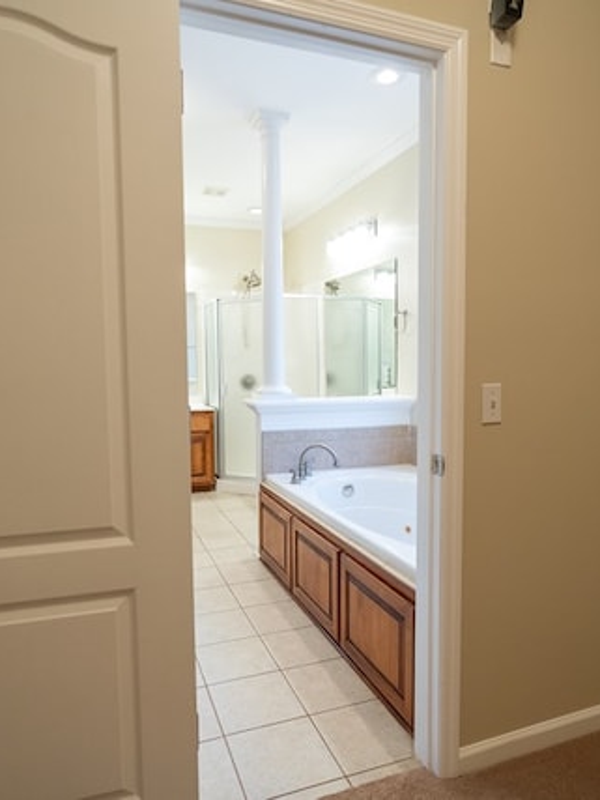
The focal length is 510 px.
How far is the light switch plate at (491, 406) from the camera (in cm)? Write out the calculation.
Edge pixels: (491, 382), (491, 425)
True size ≈ 12.5 cm
Size in the image = 425 − 382 = 43 px
Depth = focal length × true size / size in the image = 510 × 12.5 / 43 = 148.3 cm
